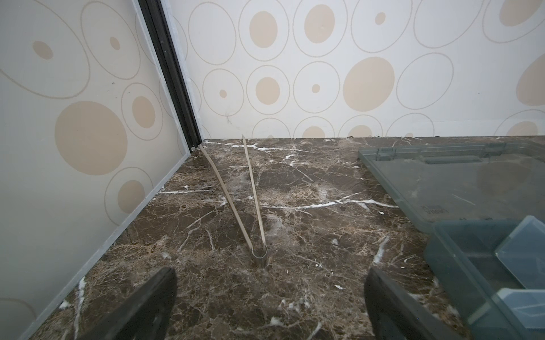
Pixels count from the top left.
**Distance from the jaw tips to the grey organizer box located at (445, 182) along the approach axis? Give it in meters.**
Approximately 0.192 m.

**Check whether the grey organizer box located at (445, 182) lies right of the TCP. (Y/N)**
Y

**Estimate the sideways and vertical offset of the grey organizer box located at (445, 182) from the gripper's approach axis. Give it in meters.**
Right: 0.276 m, then down: 0.062 m.

